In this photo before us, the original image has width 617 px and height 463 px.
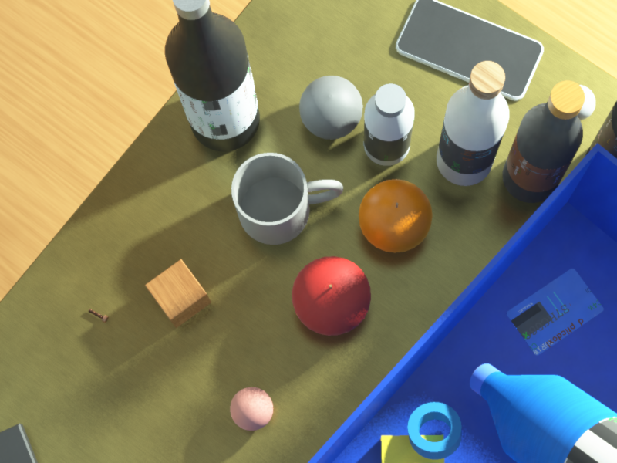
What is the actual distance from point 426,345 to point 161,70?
1155 millimetres

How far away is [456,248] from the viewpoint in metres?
1.284

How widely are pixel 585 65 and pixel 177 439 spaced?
1.930ft

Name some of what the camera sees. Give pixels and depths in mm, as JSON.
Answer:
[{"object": "ball", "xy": [251, 408], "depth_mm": 1206}, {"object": "phone", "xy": [467, 45], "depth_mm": 1333}]

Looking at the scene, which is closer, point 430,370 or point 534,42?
point 430,370

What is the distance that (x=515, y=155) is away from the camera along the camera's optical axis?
1208 mm

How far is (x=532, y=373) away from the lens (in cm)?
124.5

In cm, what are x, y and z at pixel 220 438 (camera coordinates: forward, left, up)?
(124.2, 8.9, -20.9)

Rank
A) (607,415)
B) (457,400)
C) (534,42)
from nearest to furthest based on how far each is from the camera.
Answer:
1. (607,415)
2. (457,400)
3. (534,42)

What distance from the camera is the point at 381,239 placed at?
48.65 inches

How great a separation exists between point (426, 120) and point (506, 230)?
0.146 m

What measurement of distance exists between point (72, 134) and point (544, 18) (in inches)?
33.28

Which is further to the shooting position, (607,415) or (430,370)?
(430,370)

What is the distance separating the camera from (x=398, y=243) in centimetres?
123.5

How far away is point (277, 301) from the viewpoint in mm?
1276

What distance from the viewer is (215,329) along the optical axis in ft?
4.168

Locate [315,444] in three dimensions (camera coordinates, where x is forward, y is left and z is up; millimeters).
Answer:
(1237, -7, -213)

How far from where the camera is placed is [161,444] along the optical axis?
48.90 inches
